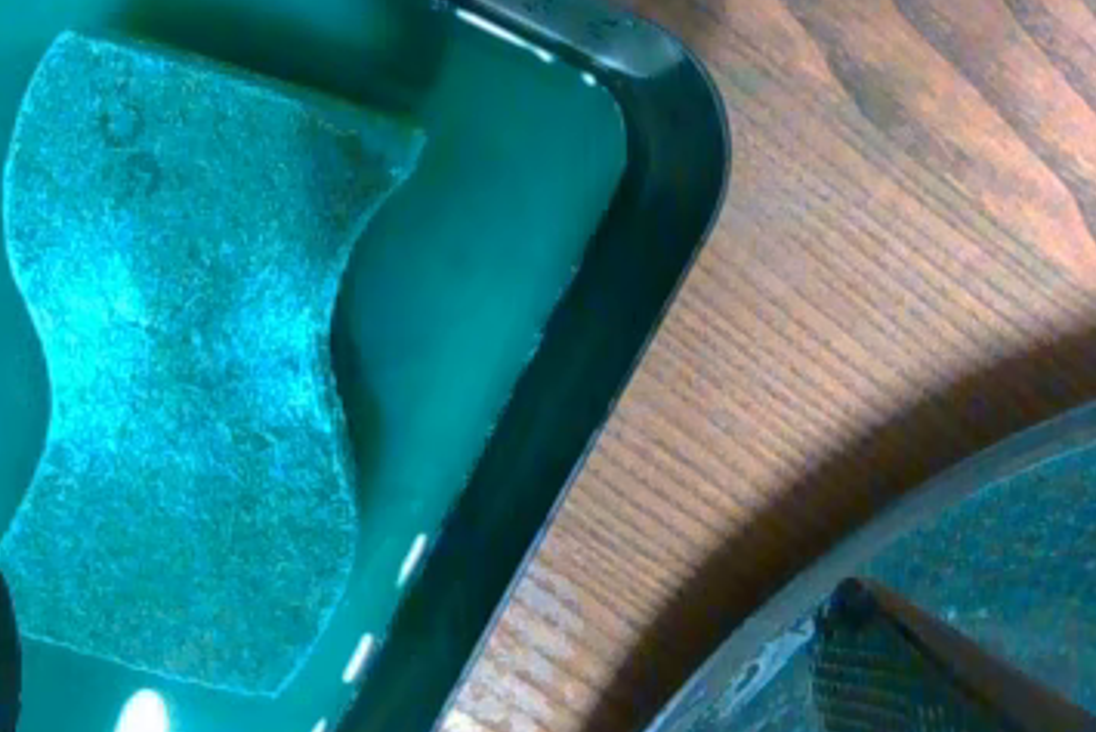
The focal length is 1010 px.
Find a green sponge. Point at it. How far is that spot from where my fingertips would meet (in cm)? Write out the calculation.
Where the fingertips would meet: at (405, 628), depth ≈ 9.5 cm
Green sponge: at (202, 180), depth ≈ 17.8 cm
Ahead = object depth - fingertip depth = 17.8 - 9.5 = 8.3 cm
Right of the fingertips ≈ -3.7 cm
Down from the fingertips ≈ -5.0 cm
Distance = sqrt(ahead^2 + right^2 + down^2) = sqrt(8.3^2 + (-3.7)^2 + (-5.0)^2) = 10.4 cm
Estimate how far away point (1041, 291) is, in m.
0.219
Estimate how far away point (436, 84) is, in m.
0.199
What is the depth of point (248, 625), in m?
0.191
